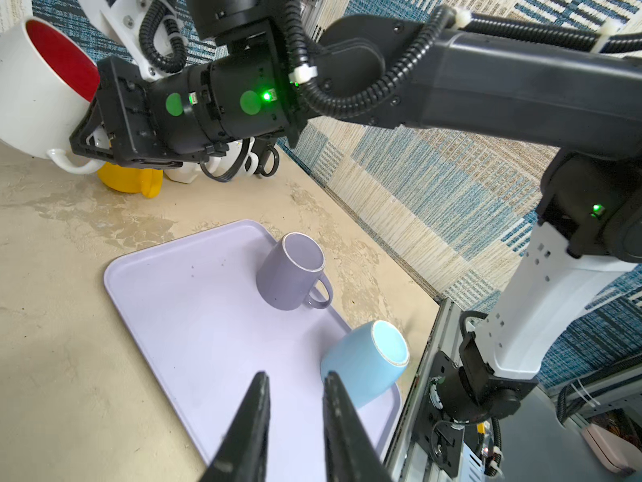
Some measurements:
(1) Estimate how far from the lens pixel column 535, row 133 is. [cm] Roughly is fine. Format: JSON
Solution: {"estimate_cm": 20}
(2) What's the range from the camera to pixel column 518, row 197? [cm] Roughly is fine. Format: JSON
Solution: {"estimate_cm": 60}
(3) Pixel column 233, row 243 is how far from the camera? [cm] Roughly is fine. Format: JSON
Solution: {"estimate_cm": 46}
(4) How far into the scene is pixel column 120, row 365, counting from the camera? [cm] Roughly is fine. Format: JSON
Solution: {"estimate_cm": 27}
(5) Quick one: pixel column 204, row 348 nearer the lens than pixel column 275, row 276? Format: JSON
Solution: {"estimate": true}
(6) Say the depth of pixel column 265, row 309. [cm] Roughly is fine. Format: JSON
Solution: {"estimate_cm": 41}
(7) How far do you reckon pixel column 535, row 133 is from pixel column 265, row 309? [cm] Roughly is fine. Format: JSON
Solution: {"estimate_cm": 36}
